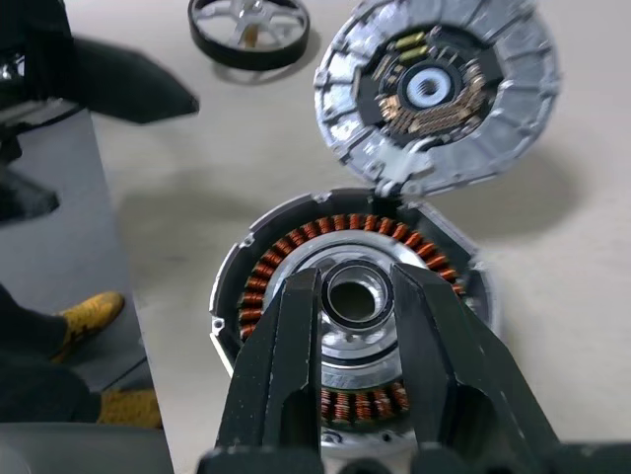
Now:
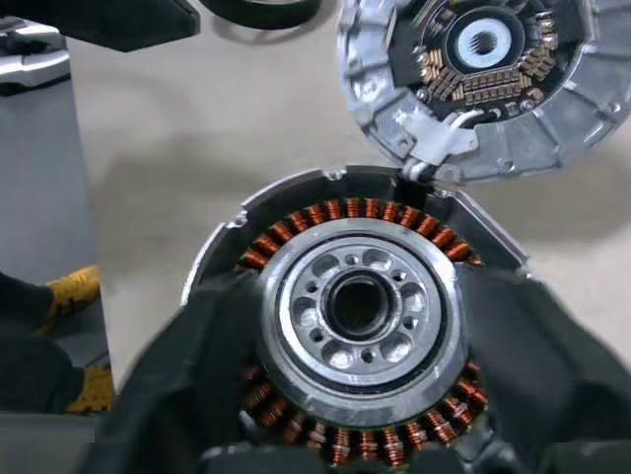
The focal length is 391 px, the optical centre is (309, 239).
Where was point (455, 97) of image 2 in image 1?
[412, 129]
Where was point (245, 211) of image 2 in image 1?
[252, 233]
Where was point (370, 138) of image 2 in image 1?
[346, 168]
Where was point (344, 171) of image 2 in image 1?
[330, 194]
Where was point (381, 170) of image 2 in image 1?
[358, 191]
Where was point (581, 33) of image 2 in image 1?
[500, 73]
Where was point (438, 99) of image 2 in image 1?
[398, 132]
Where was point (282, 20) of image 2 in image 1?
[273, 63]
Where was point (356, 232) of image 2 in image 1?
[342, 242]
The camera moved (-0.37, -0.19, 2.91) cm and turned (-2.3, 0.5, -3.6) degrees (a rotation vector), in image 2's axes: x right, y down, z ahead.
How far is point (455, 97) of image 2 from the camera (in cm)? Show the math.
Match in image 1: (412, 129)
Lens distortion: small
With the camera's turn undone = (412, 129) rotated by (2.3, -0.5, 3.6) degrees = (417, 119)
Shift in x = 417 - 455 = -38 px
Pixels from centre = 417 - 309 = 108 px
Depth = (focal length * move right - pixels from centre * move ahead) / shift = (391 * (-0.37) - 108 * 2.91) / (-38) = (-144.67 - 314.28) / (-38) = -458.95 / (-38) = 12.1 cm
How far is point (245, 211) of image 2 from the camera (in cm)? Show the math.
Match in image 1: (252, 233)
Lens distortion: small
With the camera's turn undone = (252, 233) rotated by (2.3, -0.5, 3.6) degrees = (249, 214)
Shift in x = 249 - 245 = 4 px, too small to triangulate
Depth ≈ 11.6 cm
